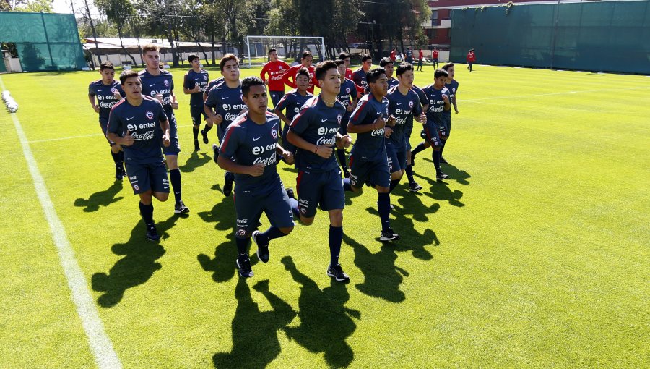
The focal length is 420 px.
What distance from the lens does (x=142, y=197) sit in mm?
6281

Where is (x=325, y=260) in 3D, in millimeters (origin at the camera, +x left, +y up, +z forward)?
(-5, -1034, 5754)

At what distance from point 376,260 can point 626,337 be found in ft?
9.20

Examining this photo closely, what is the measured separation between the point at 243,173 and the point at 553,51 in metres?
50.2

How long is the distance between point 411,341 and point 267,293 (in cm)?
177

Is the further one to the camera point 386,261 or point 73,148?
point 73,148

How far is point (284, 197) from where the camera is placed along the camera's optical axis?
5.09 meters

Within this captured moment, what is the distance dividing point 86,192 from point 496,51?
171 feet

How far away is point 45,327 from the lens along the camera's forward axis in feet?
14.2

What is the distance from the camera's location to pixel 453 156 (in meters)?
11.2

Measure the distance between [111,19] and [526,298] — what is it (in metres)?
61.3

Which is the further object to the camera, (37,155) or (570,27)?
(570,27)

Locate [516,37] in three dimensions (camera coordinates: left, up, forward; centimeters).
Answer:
(-2213, 1694, 4866)

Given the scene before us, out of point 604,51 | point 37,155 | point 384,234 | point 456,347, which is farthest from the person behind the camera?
point 604,51

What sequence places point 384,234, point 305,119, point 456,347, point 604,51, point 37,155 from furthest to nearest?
point 604,51 → point 37,155 → point 384,234 → point 305,119 → point 456,347

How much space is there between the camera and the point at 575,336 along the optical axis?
4.20m

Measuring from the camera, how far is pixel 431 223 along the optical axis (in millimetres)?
6969

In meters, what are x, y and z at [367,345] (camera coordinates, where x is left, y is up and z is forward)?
(-0.41, -1.56, 4.07)

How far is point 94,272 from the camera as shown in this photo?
17.8ft

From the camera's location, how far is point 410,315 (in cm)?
450

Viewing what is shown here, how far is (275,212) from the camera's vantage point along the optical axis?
16.2ft

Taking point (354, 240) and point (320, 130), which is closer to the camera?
point (320, 130)

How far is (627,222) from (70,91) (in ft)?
89.3
